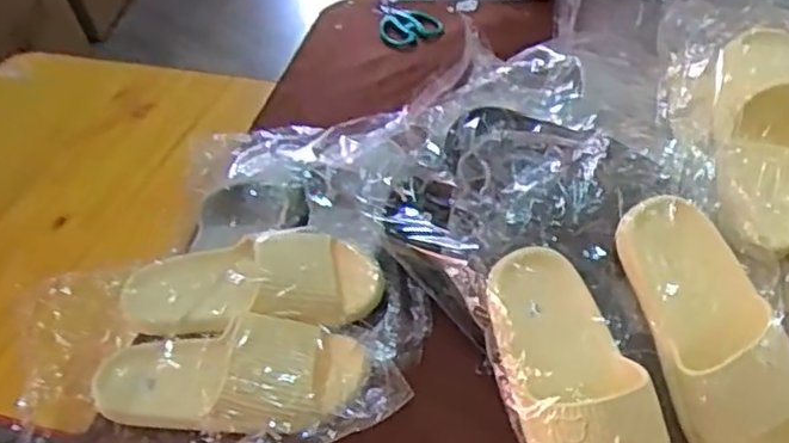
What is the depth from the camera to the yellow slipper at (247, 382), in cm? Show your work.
Edges: (94, 375), (368, 373)
Real size across the view ~ 24.0 cm
Apparent size = sqrt((368 - 94)**2 + (375 - 373)**2) = 274 px
Focal length ~ 760 px
Depth = focal length * real size / apparent size = 760 * 24.0 / 274 = 66.6 cm
